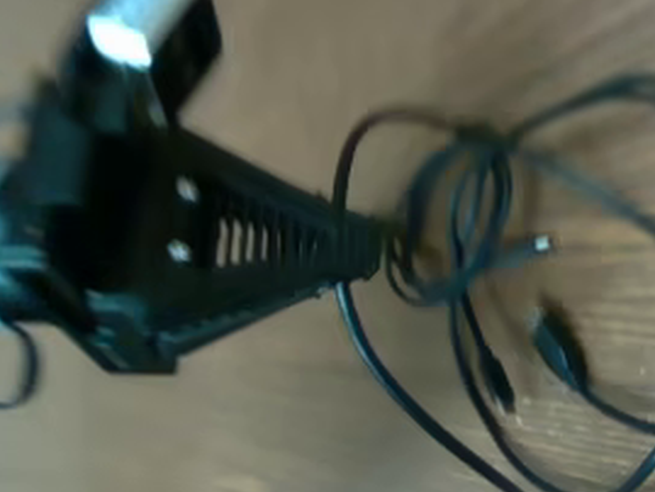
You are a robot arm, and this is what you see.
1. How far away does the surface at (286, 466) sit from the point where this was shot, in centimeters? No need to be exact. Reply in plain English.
The surface at (286, 466) appears at a camera distance of 55 cm.
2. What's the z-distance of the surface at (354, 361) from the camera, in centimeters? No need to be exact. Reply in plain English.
From the viewpoint of this photo, the surface at (354, 361) is 49 cm away.
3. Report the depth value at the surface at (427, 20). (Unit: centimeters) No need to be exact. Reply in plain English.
The surface at (427, 20) has a depth from the camera of 46 cm.
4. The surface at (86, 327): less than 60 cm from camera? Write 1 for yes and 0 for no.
1
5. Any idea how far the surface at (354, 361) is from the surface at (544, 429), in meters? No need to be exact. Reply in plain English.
The Euclidean distance from the surface at (354, 361) to the surface at (544, 429) measures 0.16 m.
